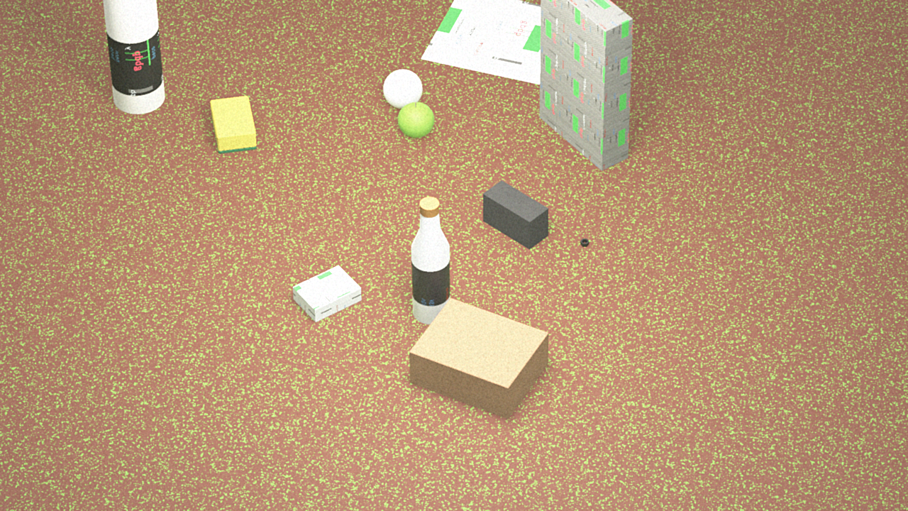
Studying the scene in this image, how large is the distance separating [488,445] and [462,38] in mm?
992

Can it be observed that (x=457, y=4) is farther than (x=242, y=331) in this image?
Yes

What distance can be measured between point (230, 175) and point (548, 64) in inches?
22.23

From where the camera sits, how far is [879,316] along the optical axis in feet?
16.789

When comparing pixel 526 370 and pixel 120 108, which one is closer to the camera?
pixel 526 370

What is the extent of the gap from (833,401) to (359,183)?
90.8cm

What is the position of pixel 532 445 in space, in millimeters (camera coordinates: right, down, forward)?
(120, 290, 4915)

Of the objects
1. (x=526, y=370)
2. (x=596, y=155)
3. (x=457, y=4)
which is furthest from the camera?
(x=457, y=4)

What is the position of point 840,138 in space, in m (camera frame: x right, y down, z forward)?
(0.654, -0.197, 5.437)

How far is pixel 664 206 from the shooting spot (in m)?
5.316

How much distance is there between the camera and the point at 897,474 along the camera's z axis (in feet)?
15.952

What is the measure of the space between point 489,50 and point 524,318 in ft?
2.232

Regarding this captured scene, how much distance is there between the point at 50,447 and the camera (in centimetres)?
492.2

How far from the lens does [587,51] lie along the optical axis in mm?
5257

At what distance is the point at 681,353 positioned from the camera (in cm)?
506.0

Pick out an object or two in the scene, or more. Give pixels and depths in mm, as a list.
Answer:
- bottle (430, 265): 5027 mm
- box (327, 294): 5127 mm

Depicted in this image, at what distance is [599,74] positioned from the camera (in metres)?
5.256

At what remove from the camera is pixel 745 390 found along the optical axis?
499.7cm
